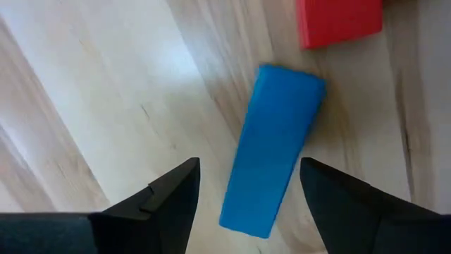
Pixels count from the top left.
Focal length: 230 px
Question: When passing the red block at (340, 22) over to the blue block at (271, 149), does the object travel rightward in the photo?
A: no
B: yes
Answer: A

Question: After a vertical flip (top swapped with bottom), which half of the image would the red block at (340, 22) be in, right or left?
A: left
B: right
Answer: B

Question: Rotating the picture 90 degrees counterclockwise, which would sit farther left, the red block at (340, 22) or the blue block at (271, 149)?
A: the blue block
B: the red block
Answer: B

